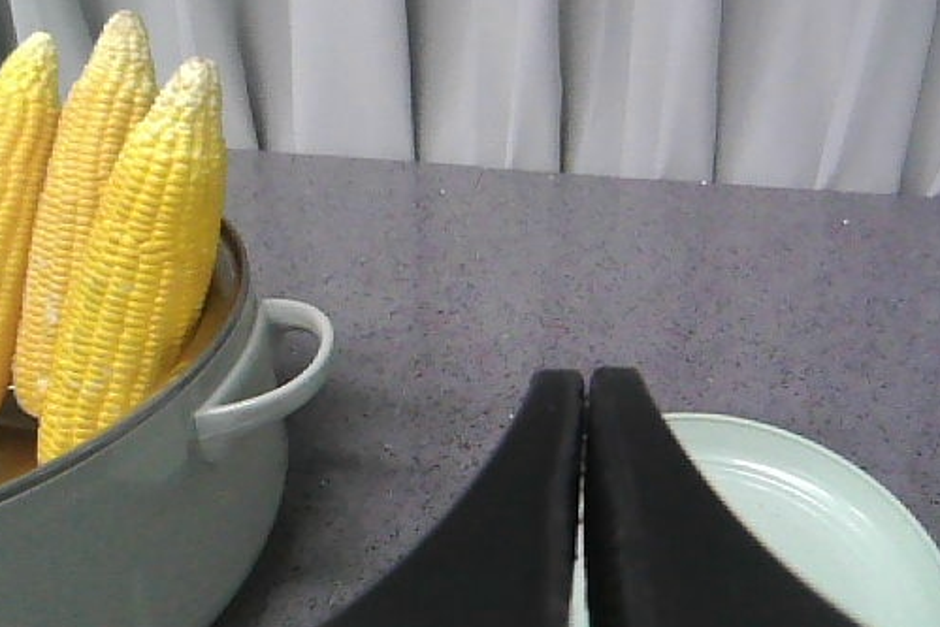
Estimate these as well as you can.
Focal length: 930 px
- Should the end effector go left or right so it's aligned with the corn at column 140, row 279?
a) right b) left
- b
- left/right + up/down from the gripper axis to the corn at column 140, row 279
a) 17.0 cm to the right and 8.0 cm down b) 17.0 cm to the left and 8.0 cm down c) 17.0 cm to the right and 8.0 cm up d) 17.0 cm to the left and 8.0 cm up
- b
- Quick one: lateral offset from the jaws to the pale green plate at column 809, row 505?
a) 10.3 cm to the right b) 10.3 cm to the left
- a
